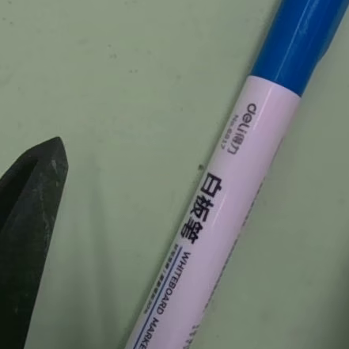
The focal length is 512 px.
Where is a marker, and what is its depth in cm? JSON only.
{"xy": [206, 240], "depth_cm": 13.4}
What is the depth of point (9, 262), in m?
0.09
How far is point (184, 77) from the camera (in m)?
0.14
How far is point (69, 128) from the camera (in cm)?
14.5
